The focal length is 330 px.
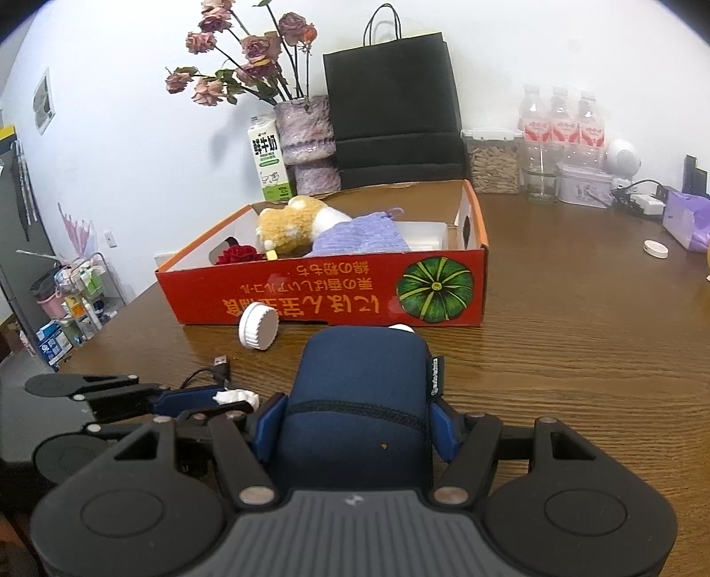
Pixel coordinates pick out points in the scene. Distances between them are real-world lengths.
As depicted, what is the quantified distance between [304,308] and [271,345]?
4.5 cm

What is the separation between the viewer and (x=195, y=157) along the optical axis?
2.899 feet

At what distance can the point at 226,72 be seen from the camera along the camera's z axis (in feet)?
1.779

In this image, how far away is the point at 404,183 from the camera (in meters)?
0.418

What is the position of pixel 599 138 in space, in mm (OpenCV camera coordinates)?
(488, -365, 450)

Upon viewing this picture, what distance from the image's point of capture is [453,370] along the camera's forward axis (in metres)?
0.229

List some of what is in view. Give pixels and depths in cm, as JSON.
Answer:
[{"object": "dark blue pouch", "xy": [360, 395], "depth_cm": 11.4}]

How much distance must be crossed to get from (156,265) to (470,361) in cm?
146.6

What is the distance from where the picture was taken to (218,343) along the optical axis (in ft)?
1.015

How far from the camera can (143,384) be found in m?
0.177

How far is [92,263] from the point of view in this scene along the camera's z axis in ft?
4.521

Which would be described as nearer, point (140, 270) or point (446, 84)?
point (446, 84)

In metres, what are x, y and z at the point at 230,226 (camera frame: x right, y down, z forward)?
(-0.179, -0.134, 0.436)

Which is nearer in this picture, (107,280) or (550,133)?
(550,133)

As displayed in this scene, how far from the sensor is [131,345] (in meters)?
0.343

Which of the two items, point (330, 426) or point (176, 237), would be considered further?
point (176, 237)

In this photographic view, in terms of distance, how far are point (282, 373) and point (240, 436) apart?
17.9 centimetres

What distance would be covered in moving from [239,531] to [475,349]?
8.95 inches
